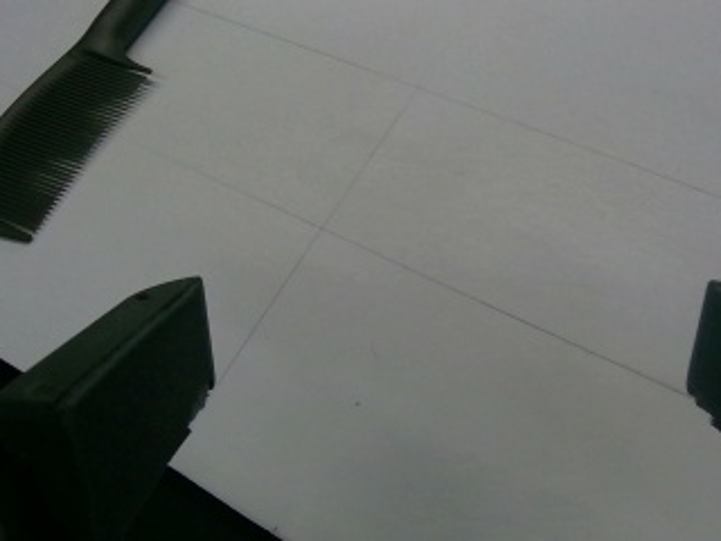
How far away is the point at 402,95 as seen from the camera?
245 mm

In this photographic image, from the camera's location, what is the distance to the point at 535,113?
232 mm

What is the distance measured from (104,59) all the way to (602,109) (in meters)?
0.26

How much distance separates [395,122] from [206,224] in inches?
3.96

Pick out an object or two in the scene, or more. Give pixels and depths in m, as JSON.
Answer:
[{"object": "comb", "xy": [48, 136], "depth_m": 0.252}]

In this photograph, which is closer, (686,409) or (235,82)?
(686,409)

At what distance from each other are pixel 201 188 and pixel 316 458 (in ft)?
0.44

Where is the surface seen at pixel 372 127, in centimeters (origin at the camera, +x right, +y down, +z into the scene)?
(0.7, -7.0, 23.9)

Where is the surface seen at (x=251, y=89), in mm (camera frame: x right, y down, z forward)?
(-56, -94, 257)

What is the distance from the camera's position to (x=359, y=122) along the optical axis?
9.46 inches

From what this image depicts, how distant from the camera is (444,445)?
173 mm

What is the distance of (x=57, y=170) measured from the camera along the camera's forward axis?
0.803ft

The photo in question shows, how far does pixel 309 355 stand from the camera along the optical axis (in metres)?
0.19

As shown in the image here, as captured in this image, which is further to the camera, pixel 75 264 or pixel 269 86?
pixel 269 86

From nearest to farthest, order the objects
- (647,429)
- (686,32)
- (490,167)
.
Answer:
(647,429) → (490,167) → (686,32)

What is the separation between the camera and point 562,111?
0.23 meters

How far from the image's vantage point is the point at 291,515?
170 millimetres

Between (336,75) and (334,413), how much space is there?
17.0 cm
